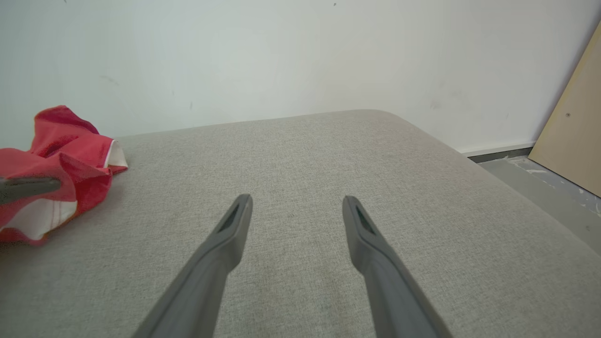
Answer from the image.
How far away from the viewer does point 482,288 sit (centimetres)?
Point 482,288 sits about 16.5 centimeters away.
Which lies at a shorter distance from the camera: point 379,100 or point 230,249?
That's point 230,249.
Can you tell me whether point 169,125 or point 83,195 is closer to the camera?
Point 83,195, I think.
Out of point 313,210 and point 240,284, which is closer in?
Point 240,284 is closer to the camera.
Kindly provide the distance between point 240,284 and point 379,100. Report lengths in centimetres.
Around 64.8 centimeters, point to point.
